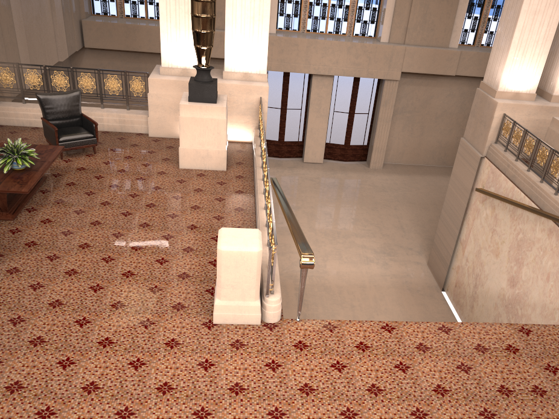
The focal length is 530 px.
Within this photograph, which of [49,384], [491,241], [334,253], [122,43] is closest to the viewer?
[49,384]

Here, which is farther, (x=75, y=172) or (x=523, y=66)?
(x=523, y=66)

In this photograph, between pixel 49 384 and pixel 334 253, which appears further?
pixel 334 253

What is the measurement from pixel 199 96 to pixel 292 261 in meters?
4.91

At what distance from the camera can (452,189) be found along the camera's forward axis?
10867 millimetres

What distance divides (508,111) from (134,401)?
8128 mm

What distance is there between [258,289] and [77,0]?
1267cm

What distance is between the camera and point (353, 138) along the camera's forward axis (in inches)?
672

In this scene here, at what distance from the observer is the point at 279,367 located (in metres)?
4.41

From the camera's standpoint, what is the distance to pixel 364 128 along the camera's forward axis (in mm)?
16984

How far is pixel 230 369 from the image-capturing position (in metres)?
4.35

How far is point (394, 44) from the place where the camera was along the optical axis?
15.6 metres

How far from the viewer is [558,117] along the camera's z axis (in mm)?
8778

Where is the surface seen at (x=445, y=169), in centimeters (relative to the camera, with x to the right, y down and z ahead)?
(543, -129, 1752)

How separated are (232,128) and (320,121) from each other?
7.57 m

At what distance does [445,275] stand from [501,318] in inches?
92.0

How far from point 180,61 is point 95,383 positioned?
6219mm

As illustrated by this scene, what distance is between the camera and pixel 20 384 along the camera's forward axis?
403cm

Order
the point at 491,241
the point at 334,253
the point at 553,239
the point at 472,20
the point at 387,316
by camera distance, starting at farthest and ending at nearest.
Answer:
the point at 472,20, the point at 334,253, the point at 387,316, the point at 491,241, the point at 553,239

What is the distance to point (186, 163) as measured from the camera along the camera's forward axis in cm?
810

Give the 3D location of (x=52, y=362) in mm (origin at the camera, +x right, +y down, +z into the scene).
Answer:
(-1861, 1247, 4277)

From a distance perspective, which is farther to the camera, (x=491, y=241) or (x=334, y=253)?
(x=334, y=253)

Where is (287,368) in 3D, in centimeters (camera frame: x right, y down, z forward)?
(7, 135, 441)
